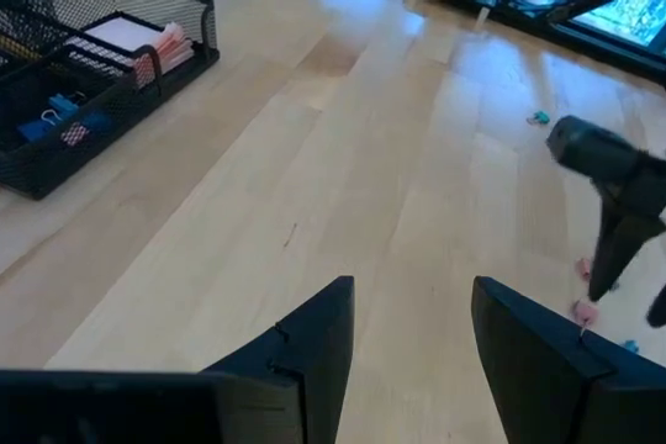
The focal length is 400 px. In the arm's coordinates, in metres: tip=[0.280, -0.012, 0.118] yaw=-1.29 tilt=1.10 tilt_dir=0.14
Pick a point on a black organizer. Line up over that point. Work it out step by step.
Black organizer: pixel (37, 59)
Where the gripper would land: (318, 425)
Gap right in the picture ~ -0.210 m
Gap up in the picture ~ 0.193 m
Picture right, in the arm's axes = (cos(yaw), sin(yaw)) = (cos(-1.29), sin(-1.29)) = (0.277, -0.961)
Picture up, in the arm's axes = (-sin(yaw), cos(yaw)) = (0.961, 0.277)
Move = gap right * picture right + gap up * picture up = -0.210 * (0.277, -0.961) + 0.193 * (0.961, 0.277) = (0.127, 0.255) m
New position = tip + move = (0.280, -0.012) + (0.127, 0.255) = (0.407, 0.243) m
Distance to move = sqrt(0.127**2 + 0.255**2) = 0.285 m
Lined up already (within 0.02 m)? 0.285 >= 0.02, so no
